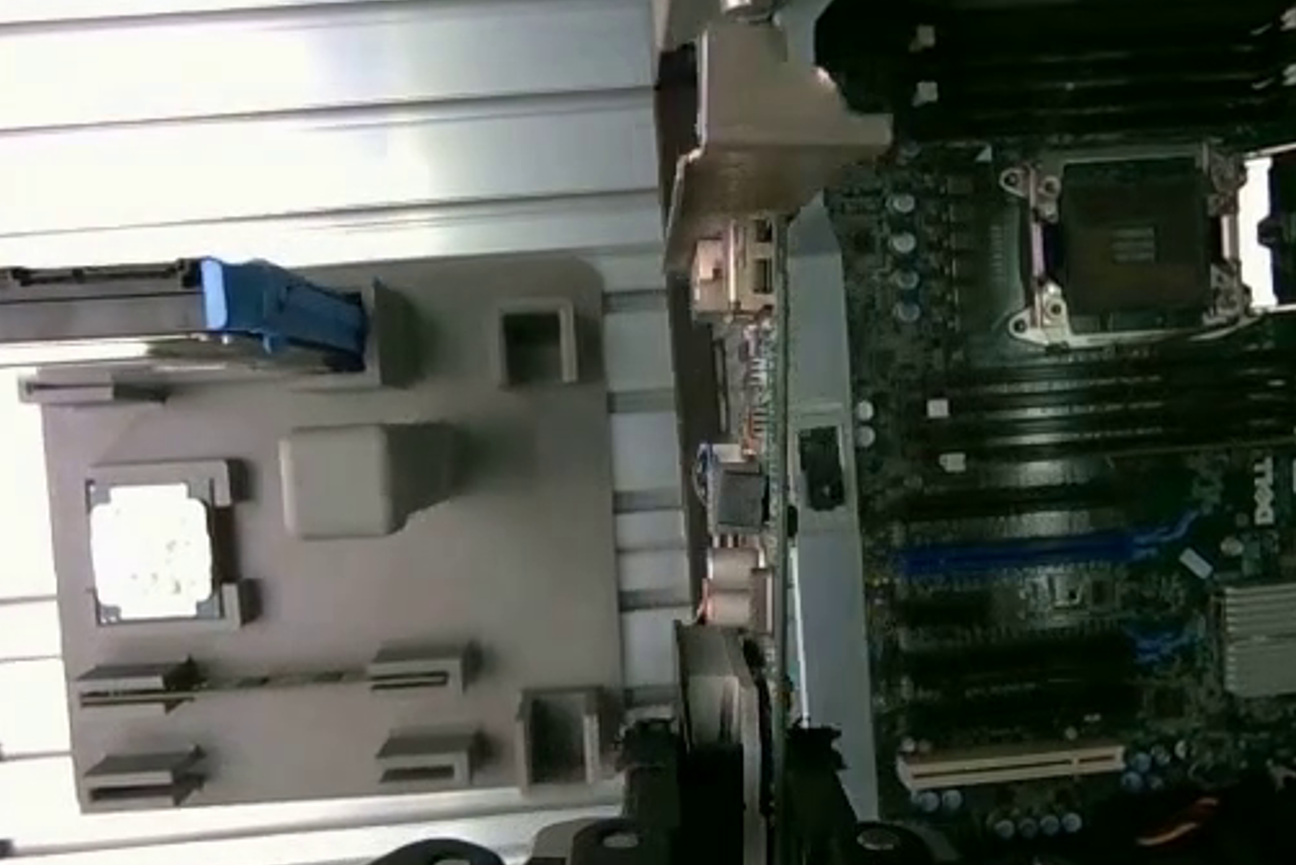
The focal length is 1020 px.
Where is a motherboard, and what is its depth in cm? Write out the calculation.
Position in the image: (1173, 512)
Endpoints: (1156, 43), (1188, 791)
Apparent span = √((1188 - 1156)² + (791 - 43)²) = 749 px
True span ≈ 29.3 cm
Depth = focal length · true span / apparent span = 1020 · 29.3 / 749 = 39.9 cm
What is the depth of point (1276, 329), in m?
0.396
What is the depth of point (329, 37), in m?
0.392
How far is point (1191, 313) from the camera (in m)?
0.393
